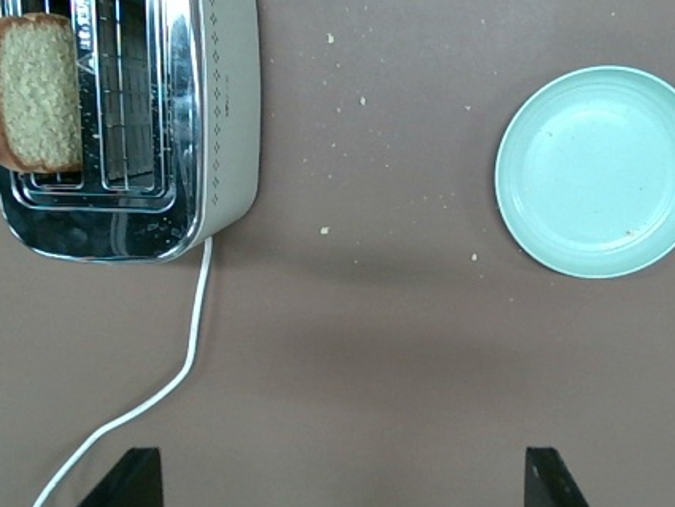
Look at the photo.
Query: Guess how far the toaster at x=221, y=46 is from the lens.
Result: 46.4 cm
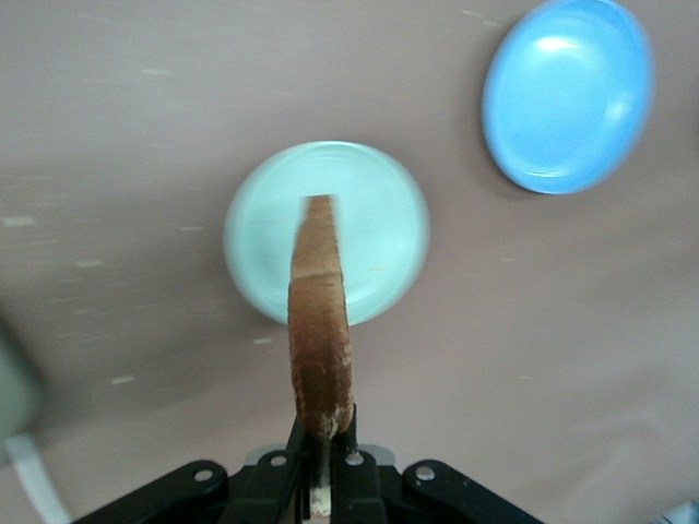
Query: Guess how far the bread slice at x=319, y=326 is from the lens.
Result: 12.5 cm
